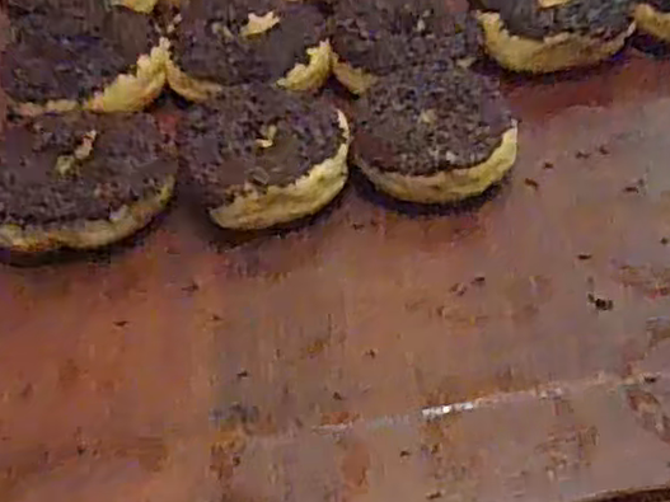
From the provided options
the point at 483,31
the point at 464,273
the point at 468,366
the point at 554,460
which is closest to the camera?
the point at 554,460

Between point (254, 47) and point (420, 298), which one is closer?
point (420, 298)

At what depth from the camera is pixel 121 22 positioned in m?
0.534

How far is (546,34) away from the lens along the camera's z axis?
1.632 feet

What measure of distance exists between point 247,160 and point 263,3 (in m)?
0.154

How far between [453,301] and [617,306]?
7.9cm

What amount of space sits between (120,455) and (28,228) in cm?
13.0

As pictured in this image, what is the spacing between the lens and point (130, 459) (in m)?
0.368

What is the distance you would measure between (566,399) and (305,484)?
0.120 meters

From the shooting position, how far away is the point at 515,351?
38.2cm

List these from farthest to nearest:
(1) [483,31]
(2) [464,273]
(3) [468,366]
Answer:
(1) [483,31], (2) [464,273], (3) [468,366]

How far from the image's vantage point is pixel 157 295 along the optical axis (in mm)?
425

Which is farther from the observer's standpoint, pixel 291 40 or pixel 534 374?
pixel 291 40

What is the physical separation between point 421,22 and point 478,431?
0.268m

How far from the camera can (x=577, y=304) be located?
0.399 meters

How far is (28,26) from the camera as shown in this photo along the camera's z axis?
1.748 ft

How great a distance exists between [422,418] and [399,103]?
184 millimetres

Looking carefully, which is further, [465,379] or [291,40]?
[291,40]

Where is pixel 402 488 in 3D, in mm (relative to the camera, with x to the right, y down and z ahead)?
(29, 100, 346)

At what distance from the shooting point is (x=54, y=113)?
48.4 cm

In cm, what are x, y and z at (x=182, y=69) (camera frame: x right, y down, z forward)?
(-8.6, -10.4, 50.4)

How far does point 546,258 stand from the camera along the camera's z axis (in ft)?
1.379

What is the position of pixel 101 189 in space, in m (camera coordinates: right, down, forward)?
(-0.115, -0.029, 0.435)
